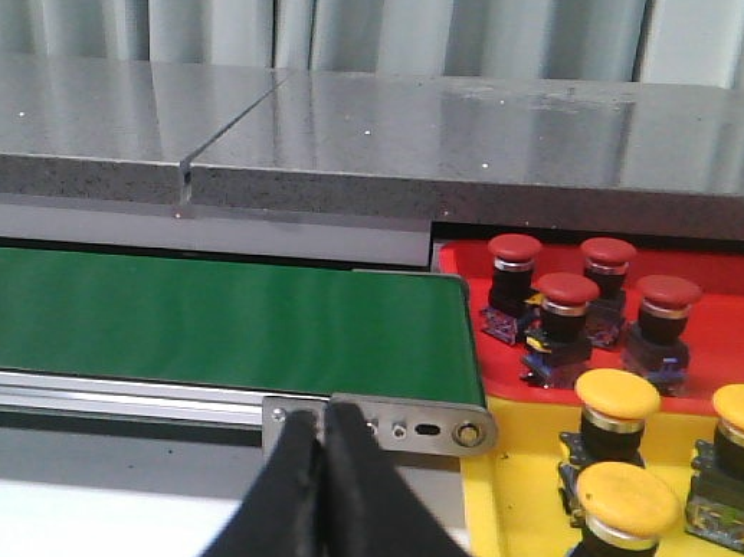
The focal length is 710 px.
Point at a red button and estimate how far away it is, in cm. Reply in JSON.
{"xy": [566, 288], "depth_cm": 44.5}
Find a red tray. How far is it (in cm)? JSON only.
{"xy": [731, 336], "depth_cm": 55.3}
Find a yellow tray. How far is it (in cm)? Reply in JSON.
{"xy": [520, 533], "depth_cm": 36.2}
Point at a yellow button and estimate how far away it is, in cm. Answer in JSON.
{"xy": [616, 393], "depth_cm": 34.2}
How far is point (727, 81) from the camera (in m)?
1.16
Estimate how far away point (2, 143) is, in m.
0.68
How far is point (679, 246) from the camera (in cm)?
61.5
